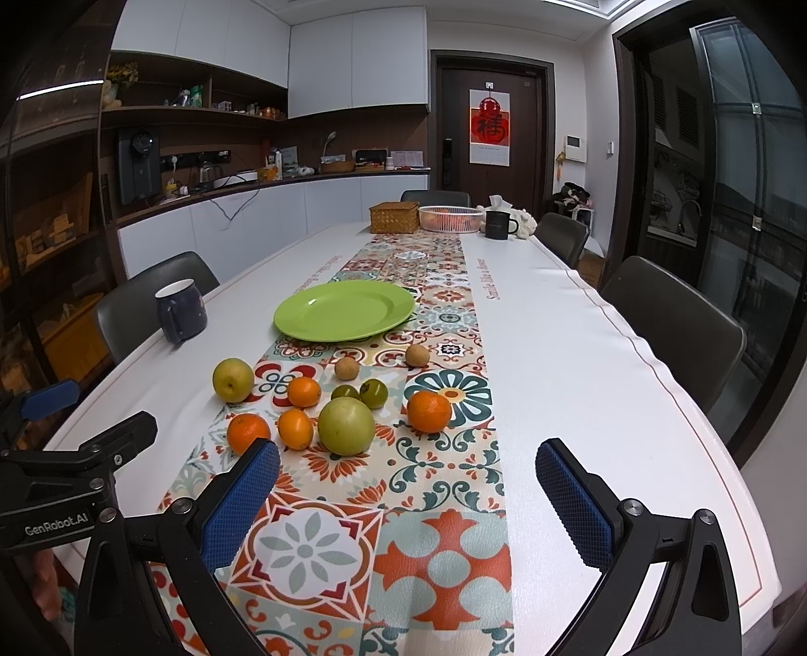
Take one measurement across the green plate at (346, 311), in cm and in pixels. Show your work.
Actual size ~ 21.8 cm
Edges: (274, 318), (414, 304)
Apparent size = sqrt((414 - 274)**2 + (318 - 304)**2) = 141 px
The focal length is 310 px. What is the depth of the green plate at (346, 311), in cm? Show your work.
Distance = focal length * actual size / apparent size = 310 * 21.8 / 141 = 47.9 cm
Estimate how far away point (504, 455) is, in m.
0.253
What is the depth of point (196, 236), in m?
1.039
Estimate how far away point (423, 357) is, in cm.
35.8
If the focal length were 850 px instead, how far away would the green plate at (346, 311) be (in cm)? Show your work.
Distance = focal length * actual size / apparent size = 850 * 21.8 / 141 = 131.4 cm
